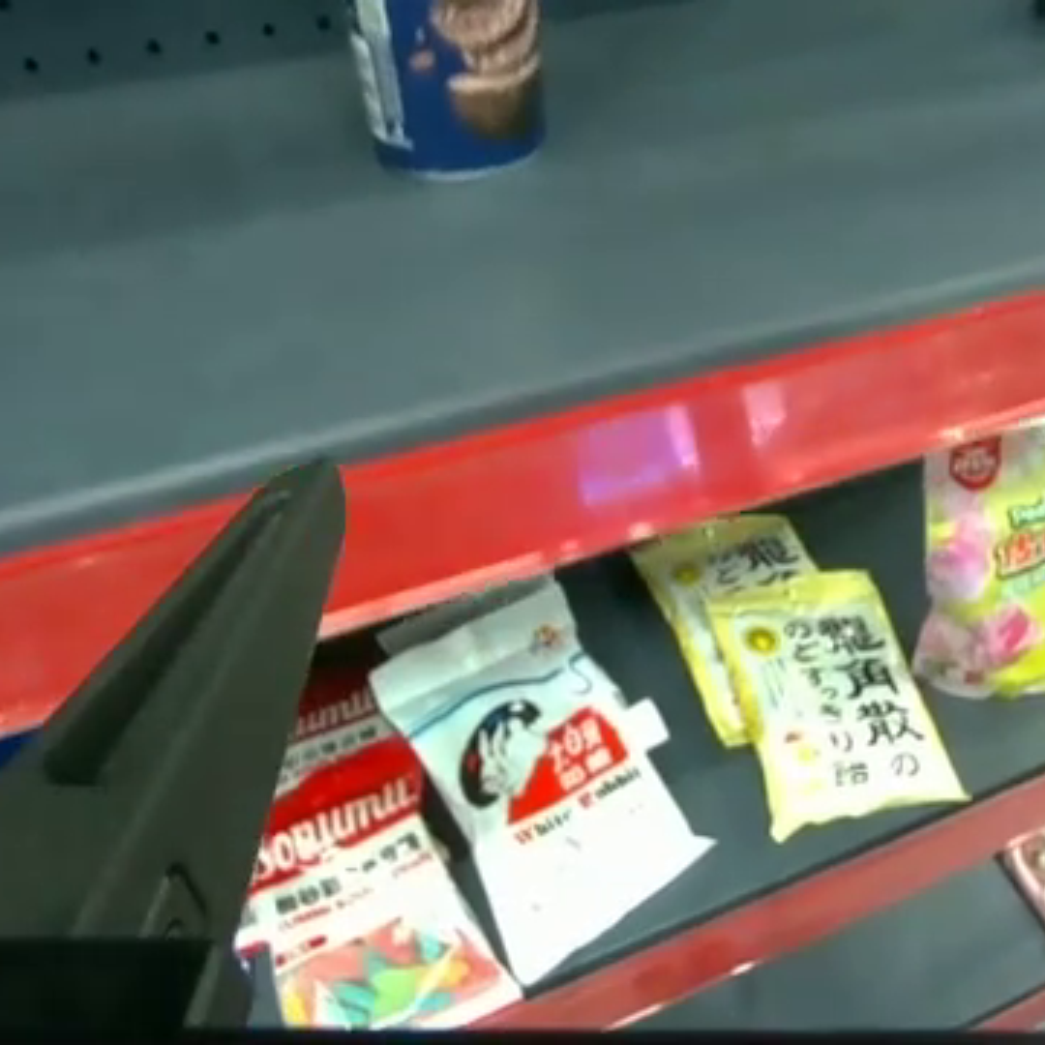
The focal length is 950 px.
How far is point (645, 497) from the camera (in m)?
0.262
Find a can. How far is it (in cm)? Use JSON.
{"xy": [451, 71], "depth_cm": 32.0}
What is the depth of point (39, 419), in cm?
25.1
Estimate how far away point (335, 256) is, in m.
0.308
